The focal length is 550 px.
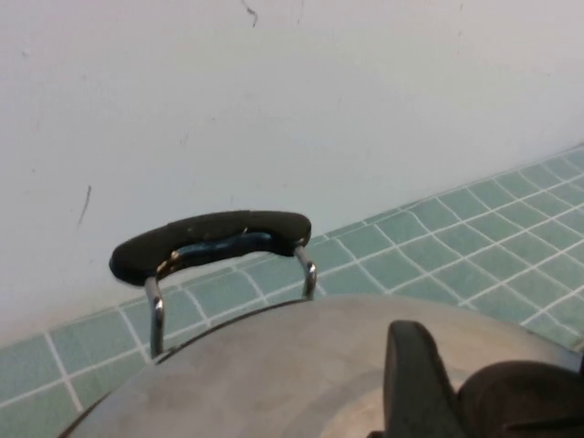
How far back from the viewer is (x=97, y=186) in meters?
0.362

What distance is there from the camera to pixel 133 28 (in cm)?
31.7

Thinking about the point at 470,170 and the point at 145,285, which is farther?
the point at 470,170

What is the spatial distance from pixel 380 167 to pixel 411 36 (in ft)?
0.442

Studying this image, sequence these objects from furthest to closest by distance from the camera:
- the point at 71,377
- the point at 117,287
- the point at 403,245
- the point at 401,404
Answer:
the point at 403,245 → the point at 117,287 → the point at 71,377 → the point at 401,404

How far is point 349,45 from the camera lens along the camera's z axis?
0.420 metres

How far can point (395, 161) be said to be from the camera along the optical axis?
0.556 m

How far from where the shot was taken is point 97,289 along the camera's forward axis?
41.2 cm

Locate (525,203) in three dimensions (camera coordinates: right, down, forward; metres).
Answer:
(0.309, -0.030, 0.726)

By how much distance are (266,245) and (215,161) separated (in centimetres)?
18.9

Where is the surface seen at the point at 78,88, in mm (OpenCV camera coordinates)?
(-120, -79, 317)

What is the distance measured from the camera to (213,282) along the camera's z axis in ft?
1.492

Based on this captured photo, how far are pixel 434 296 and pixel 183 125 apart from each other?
0.303 meters

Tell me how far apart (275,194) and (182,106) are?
0.135m

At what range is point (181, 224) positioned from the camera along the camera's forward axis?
22.9 centimetres

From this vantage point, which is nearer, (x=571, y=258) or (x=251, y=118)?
(x=251, y=118)

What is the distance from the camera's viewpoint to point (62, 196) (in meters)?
0.350

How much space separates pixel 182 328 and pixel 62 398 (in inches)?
3.83

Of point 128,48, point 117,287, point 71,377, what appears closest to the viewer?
point 128,48

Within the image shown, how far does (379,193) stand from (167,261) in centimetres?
39.1

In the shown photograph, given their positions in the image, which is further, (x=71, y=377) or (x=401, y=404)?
(x=71, y=377)

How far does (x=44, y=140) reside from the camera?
0.323 meters

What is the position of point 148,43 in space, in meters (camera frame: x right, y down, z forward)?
(-0.083, -0.108, 0.327)
